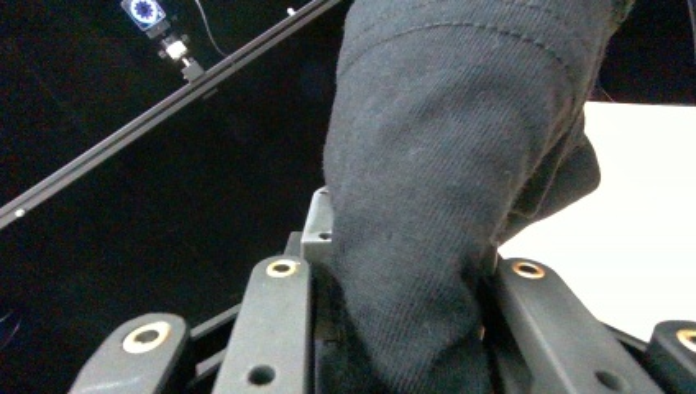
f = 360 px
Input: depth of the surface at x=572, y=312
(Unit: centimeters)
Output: 6 cm
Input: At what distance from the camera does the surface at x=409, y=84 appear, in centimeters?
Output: 6 cm
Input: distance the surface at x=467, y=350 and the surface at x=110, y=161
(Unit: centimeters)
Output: 108 cm
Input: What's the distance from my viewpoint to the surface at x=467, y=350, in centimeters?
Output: 6 cm
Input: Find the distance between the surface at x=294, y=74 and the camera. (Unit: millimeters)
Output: 1007 mm
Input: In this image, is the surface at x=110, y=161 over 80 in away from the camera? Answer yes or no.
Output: no
